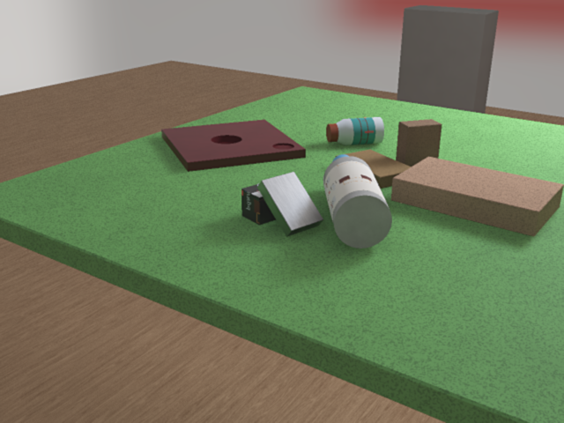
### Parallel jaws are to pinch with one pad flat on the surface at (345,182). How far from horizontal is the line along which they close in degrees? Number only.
63

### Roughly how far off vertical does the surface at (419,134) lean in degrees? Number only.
0

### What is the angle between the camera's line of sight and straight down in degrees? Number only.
67

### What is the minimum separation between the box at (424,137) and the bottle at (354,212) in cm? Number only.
10

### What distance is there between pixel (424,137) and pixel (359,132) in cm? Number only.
14

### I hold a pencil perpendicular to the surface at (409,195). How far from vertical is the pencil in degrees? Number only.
90

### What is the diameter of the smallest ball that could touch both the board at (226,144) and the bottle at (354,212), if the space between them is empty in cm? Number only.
13

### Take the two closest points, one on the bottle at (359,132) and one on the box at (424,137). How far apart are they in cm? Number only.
9

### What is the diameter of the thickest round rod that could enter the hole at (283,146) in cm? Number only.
3

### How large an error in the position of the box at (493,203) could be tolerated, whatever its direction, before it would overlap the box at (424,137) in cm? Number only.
3

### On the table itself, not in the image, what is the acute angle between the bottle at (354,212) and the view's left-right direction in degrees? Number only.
88

